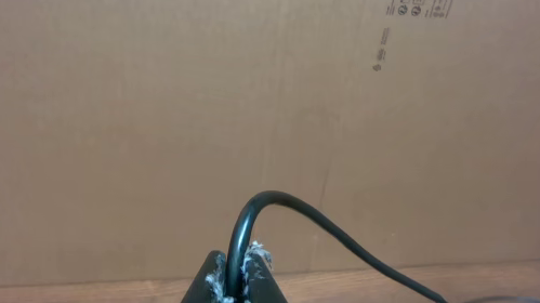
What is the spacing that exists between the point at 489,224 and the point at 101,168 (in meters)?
0.92

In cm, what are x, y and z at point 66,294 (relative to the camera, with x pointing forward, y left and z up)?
(74.6, 45.2, -31.9)

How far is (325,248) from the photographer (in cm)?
86.0

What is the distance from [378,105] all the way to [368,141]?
3.05 inches

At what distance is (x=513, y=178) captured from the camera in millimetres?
852

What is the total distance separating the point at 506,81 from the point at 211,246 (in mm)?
695

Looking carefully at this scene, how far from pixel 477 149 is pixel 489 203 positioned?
175 mm

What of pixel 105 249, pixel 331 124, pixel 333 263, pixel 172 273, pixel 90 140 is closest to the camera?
pixel 90 140

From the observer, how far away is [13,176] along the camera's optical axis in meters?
0.63

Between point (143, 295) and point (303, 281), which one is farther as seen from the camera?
point (303, 281)

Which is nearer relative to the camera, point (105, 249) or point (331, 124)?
point (331, 124)

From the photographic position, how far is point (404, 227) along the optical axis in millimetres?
868

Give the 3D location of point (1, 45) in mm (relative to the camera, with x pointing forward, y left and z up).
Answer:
(520, 428, 169)

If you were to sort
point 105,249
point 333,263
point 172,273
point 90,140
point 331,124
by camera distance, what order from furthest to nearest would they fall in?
point 333,263, point 172,273, point 105,249, point 331,124, point 90,140

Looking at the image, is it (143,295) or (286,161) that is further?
(143,295)

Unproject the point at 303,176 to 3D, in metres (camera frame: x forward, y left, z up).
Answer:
(0.750, -0.068, -0.053)

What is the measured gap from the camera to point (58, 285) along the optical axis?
0.77 metres

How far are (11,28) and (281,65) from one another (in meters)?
0.44

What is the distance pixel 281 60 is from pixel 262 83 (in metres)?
0.05

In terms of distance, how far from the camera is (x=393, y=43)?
0.64 meters

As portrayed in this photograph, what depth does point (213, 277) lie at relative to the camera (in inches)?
2.98

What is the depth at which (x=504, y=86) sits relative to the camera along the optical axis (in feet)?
2.37

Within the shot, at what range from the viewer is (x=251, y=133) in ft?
2.22
